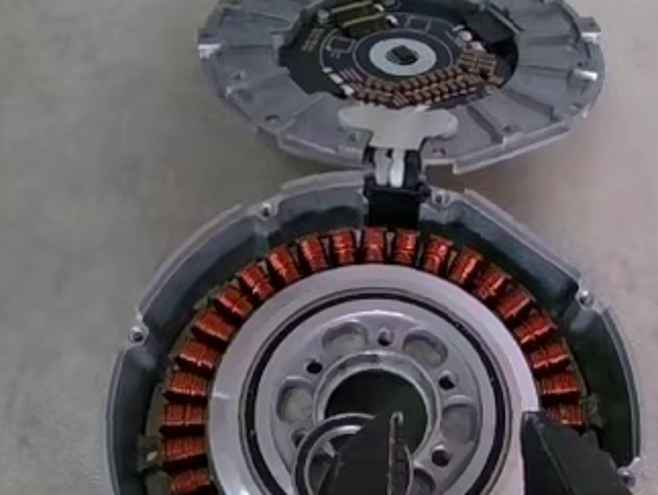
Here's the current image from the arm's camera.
Depth to the finned grey disc @ column 400, row 49, please. (in cm)
18.9 cm
Which one is more in the foreground, the spot at pixel column 461, row 471 or the spot at pixel column 37, row 343?
the spot at pixel column 461, row 471
Measure the straight-line distance from the spot at pixel column 233, row 373 to the spot at pixel column 579, row 176. (in cm)
9.9 cm
What's the distance to the spot at pixel column 563, row 449 from the camera position, in cm?
8.5 cm
What depth would a depth sensor at the camera report for the spot at pixel column 579, row 176, in cm?
19.2 cm
